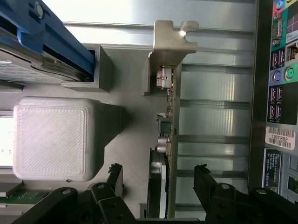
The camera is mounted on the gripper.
I'm wondering how far the gpu at (x=169, y=130) is from the surface at (x=95, y=71).
3.3in

Distance from the silver bracket at (x=173, y=42) to the surface at (x=197, y=69)?
5.2in

Find the real distance, not the image one, between the surface at (x=152, y=165) and the surface at (x=178, y=189).
3.9in

What's the camera depth reading for the surface at (x=178, y=189)?
8.3in

The silver bracket at (x=173, y=42) vs the gpu at (x=169, y=130), which is nearer the lens?
the silver bracket

